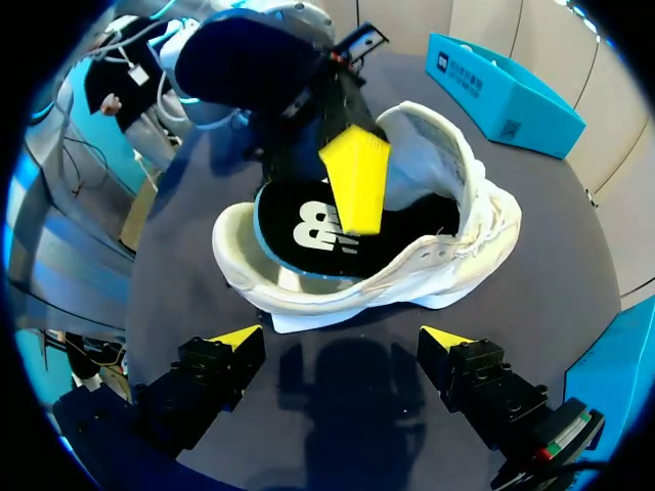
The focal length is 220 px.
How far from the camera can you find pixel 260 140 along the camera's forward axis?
0.424 feet

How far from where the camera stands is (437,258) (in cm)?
11.0

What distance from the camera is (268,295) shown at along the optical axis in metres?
0.116

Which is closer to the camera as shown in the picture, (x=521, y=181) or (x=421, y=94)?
(x=521, y=181)

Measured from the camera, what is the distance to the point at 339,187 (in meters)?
0.088

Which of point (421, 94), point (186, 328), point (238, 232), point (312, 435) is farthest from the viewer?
point (421, 94)

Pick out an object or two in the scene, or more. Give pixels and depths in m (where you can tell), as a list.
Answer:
- shoe [450, 256]: 0.114 m
- black insole [307, 233]

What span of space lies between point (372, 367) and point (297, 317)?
0.083m

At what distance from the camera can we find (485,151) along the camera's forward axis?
28.0 cm

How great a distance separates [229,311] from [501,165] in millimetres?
449

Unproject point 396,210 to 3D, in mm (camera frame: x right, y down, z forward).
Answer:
(38, -29, 143)

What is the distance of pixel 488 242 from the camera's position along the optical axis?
0.490ft

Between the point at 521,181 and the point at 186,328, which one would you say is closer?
the point at 186,328

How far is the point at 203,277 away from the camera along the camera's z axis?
221 mm

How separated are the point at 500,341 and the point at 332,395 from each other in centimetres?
18.5

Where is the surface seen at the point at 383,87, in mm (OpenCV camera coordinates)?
(93, -369, 374)

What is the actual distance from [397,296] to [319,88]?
0.447 feet

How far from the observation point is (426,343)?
9.6 centimetres
